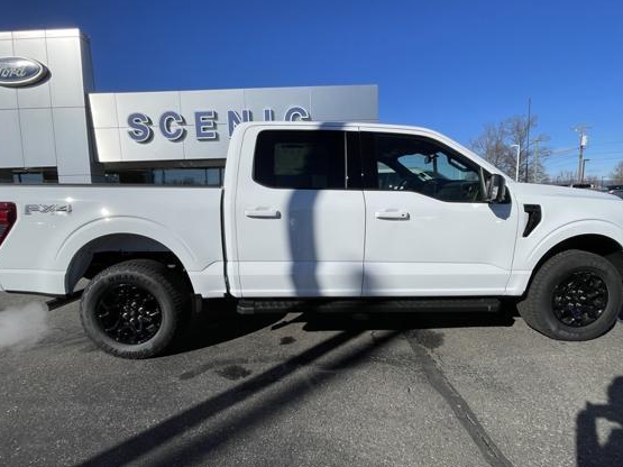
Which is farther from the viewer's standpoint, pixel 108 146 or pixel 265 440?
pixel 108 146

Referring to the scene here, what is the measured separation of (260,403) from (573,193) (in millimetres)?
3419

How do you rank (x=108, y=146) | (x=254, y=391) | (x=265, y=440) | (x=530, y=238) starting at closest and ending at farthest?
(x=265, y=440) → (x=254, y=391) → (x=530, y=238) → (x=108, y=146)

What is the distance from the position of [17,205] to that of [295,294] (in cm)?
248

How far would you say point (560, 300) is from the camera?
12.3 feet

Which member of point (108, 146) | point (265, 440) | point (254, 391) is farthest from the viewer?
point (108, 146)

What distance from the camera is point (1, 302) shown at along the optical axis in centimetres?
557

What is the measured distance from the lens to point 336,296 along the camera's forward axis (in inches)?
139

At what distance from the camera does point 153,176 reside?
71.7 ft

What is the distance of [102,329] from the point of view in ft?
11.5

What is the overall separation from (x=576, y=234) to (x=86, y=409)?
4339 mm

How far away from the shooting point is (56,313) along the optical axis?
497 centimetres

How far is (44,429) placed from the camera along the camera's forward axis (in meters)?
2.62

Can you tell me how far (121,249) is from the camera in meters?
3.77

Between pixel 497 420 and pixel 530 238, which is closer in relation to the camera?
pixel 497 420

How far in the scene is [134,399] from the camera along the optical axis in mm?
2953

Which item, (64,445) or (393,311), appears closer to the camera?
(64,445)

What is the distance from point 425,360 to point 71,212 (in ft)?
10.9

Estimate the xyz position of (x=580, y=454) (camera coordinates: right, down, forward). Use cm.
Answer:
(157, 129, 227)

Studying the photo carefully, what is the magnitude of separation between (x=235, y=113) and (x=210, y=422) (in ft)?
54.3

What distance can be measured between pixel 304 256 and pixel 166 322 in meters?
1.35

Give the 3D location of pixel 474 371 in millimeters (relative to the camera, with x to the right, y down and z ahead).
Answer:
(1370, 1155, 3279)

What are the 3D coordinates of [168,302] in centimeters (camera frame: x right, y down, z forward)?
(-124, 60, 342)
